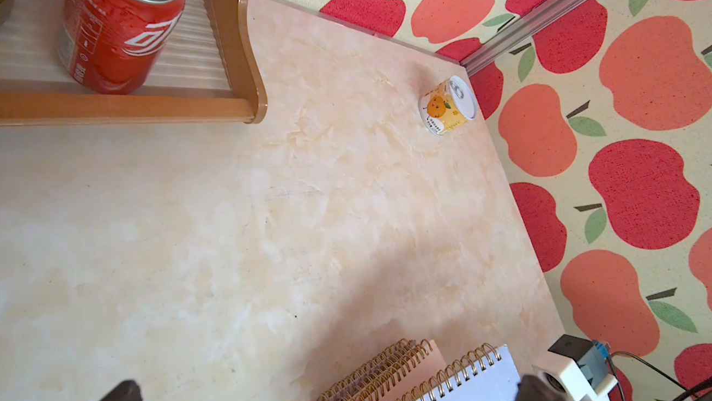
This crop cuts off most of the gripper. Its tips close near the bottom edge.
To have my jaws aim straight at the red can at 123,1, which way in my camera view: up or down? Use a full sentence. In my own camera frame, to point at the red can at 123,1 I have to go up.
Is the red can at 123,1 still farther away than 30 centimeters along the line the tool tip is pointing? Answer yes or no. no
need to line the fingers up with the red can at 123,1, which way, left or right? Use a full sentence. In the photo, the red can at 123,1 is found to the left of the gripper.
